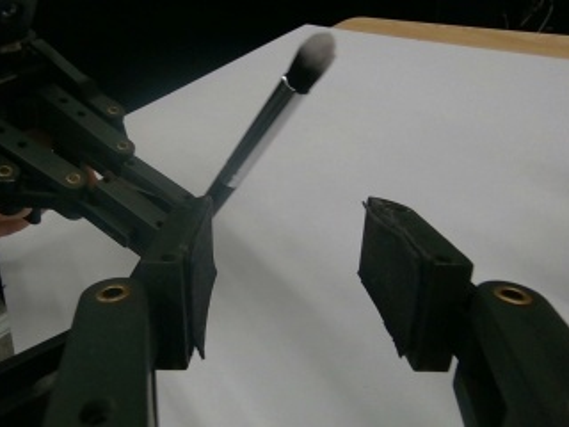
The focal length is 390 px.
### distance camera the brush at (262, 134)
Around 4.1 in.

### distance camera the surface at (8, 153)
Around 5.3 in.

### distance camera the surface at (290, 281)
Around 9.2 in.

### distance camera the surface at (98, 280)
Around 10.5 in.

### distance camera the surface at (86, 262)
Around 11.2 in.

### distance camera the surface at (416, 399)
Around 6.8 in.

